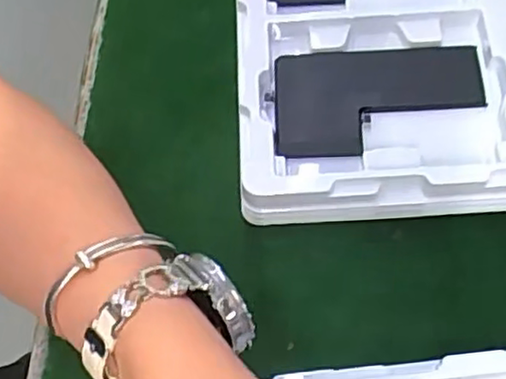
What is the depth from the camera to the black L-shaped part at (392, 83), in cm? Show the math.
Edges: (274, 108), (485, 97)
Real size across the view ≈ 10.8 cm
Size in pixels = sqrt((485 - 274)^2 + (108 - 97)^2) = 211 px
Focal length ≈ 670 px
Distance from the camera = focal length * real size / size in pixels = 670 * 10.8 / 211 = 34.3 cm
